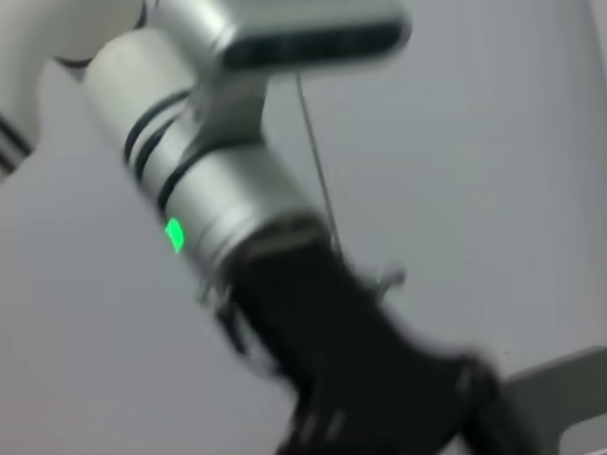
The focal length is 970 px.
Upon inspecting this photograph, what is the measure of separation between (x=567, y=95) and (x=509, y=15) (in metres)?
0.09

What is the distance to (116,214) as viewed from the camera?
83.9 cm

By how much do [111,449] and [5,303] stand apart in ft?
0.53

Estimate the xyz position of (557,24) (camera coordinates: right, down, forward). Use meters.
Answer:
(0.221, -0.177, 0.857)

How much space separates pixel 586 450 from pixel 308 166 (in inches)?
14.26

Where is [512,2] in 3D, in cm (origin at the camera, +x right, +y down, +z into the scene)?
(18.2, -19.6, 85.1)

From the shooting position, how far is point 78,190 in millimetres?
833

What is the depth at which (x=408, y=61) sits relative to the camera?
84.9 cm

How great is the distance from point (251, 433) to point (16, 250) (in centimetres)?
26.3

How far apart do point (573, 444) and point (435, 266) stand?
20.8cm

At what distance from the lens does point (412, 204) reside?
86.8 centimetres

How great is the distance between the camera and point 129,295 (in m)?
0.85

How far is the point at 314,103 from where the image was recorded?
846mm

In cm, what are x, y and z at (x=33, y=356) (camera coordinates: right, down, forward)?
(-23.6, 11.2, 85.0)

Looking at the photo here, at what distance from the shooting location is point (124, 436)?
86.9 cm

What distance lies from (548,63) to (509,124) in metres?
0.06

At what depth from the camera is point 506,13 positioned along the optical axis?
852mm

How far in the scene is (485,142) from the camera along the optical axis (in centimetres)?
86.6
